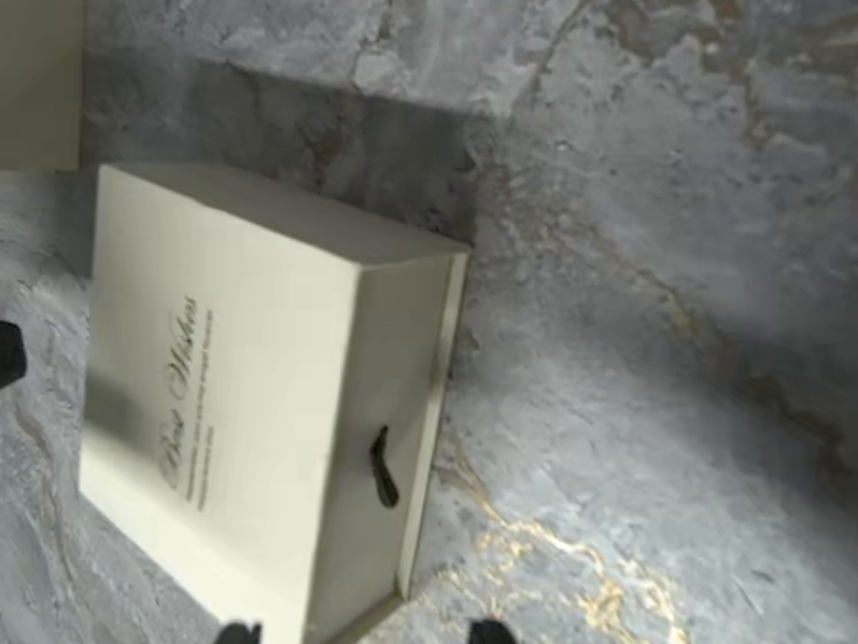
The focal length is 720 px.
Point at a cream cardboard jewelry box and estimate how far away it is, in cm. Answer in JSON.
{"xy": [273, 309], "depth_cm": 13.2}
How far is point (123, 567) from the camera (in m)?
0.240
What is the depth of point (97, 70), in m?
0.227
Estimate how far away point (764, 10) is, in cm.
10.9
